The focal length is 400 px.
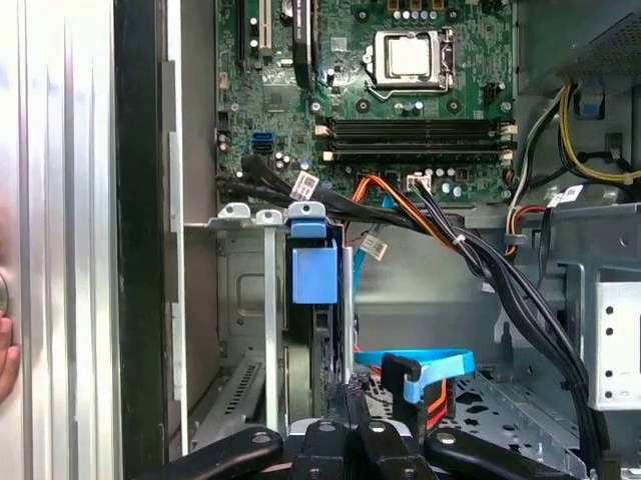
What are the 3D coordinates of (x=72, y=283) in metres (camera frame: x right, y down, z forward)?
(-0.219, 0.034, 0.347)

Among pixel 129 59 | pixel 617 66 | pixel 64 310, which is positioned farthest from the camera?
pixel 64 310

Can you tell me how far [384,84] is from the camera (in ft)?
1.049

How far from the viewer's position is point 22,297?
1.137 ft

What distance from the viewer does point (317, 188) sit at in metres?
0.257

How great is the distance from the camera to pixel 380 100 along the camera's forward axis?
32.3 cm

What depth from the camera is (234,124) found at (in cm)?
32.3

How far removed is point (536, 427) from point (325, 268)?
16.9 cm

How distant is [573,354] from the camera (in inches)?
8.58

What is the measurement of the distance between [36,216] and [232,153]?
0.612 feet

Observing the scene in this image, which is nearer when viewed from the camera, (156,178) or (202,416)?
(156,178)

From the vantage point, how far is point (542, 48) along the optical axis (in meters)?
0.299

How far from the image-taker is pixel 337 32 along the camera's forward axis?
1.061ft

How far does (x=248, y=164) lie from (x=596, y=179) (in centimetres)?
25.6

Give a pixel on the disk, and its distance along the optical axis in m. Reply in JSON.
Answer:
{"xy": [311, 272], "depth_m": 0.187}

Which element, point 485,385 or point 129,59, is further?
point 485,385

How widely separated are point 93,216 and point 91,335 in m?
0.106

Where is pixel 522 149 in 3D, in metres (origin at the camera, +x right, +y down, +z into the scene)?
(0.170, -0.080, 0.331)
